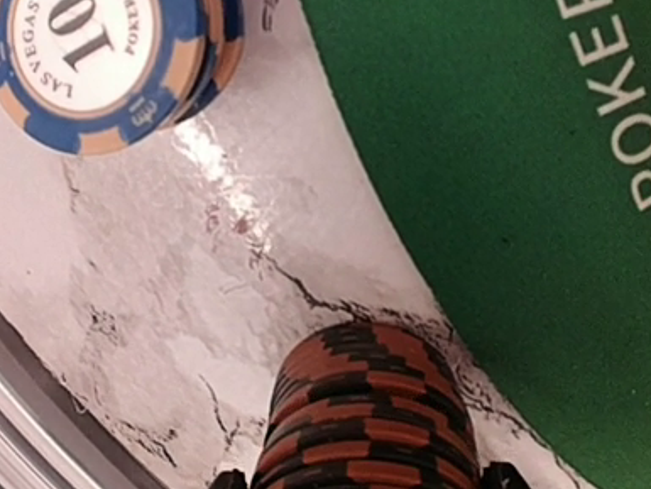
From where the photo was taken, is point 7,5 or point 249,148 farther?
point 249,148

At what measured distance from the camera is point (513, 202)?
10.3cm

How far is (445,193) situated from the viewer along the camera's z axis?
104 millimetres

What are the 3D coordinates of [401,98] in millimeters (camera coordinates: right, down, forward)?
(13, -25, 99)

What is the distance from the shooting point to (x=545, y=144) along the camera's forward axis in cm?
9.8

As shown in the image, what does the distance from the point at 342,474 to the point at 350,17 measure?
0.239 feet

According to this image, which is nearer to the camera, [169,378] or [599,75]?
[599,75]

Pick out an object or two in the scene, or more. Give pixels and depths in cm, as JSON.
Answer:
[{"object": "tabletop", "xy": [171, 293], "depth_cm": 12.0}, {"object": "green mat", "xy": [508, 56], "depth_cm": 9.4}]

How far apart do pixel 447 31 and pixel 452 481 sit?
7.2 centimetres

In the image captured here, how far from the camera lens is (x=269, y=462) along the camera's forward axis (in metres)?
0.09

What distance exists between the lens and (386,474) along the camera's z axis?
76 mm

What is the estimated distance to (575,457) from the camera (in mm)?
123

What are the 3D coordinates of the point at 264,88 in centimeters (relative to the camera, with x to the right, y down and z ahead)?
(-1.1, -2.8, 10.3)

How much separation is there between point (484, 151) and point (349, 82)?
2.7 centimetres

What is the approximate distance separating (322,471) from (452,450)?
0.02m

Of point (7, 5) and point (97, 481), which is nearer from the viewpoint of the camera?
point (7, 5)

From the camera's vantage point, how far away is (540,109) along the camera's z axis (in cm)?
9.6

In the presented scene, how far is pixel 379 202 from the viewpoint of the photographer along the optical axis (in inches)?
4.24
